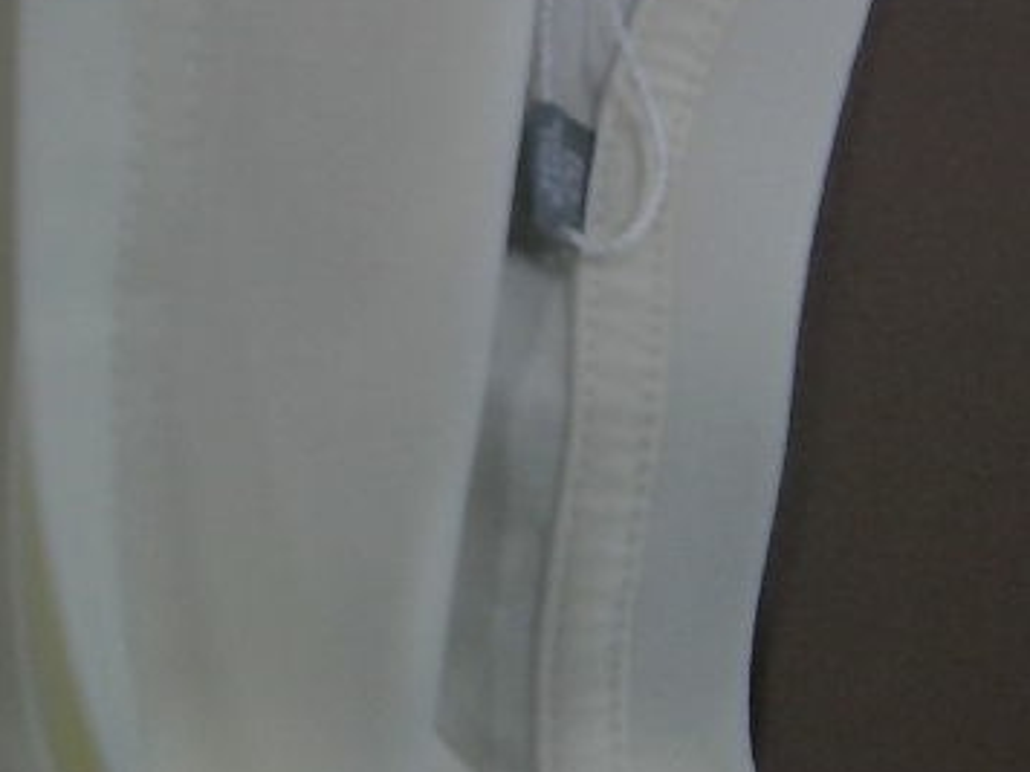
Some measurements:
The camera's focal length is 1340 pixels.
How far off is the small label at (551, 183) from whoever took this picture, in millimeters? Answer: 153 millimeters or so.
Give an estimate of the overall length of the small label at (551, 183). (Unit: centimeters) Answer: Roughly 1.7 centimeters at its longest.
